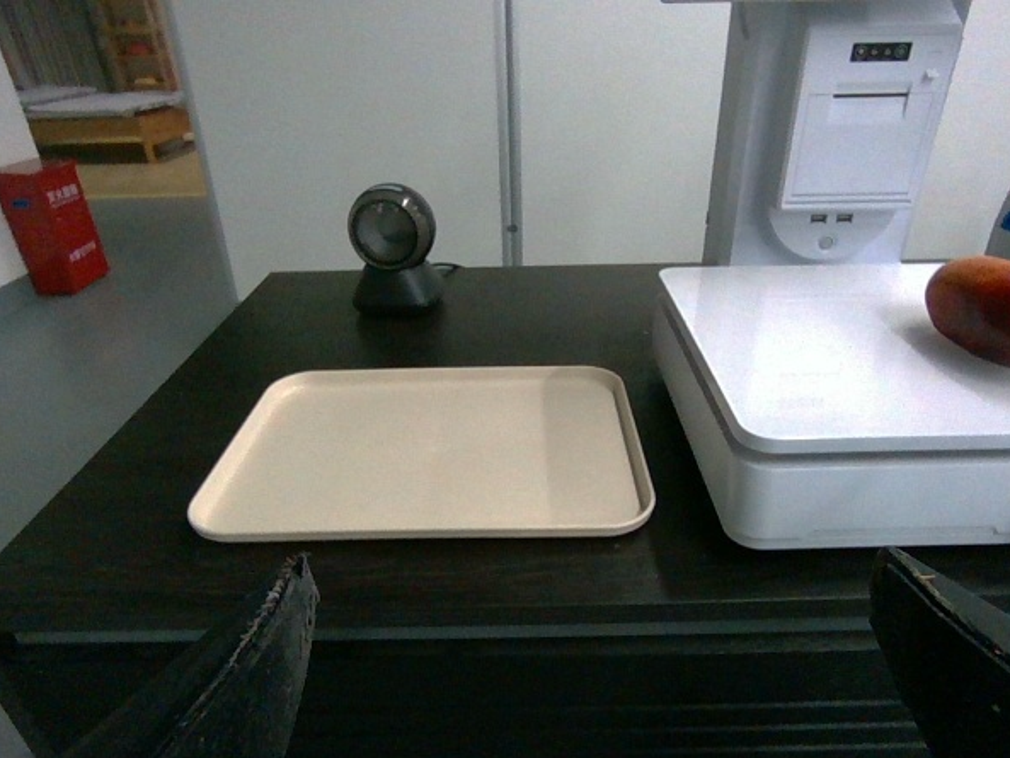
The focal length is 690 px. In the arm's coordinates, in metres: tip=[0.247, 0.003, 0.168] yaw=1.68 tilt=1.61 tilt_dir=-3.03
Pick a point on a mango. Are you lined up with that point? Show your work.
Mango: at (997, 310)
Going straight down, the gripper lands: below the picture
Error right in the picture ≈ 0.268 m
Error up in the picture ≈ 0.307 m
Picture right, in the arm's axes = (cos(yaw), sin(yaw)) = (cos(1.68), sin(1.68)) = (-0.109, 0.994)
Picture up, in the arm's axes = (-sin(yaw), cos(yaw)) = (-0.994, -0.109)
Move = error right × picture right + error up × picture up = 0.268 × (-0.109, 0.994) + 0.307 × (-0.994, -0.109) = (-0.334, 0.233) m
Target = tip + move = (0.247, 0.003) + (-0.334, 0.233) = (-0.087, 0.236) m
Length of the move = √((-0.334)² + 0.233²) = 0.407 m
Lined up (within 0.02 m)? 0.407 ≥ 0.02, so no
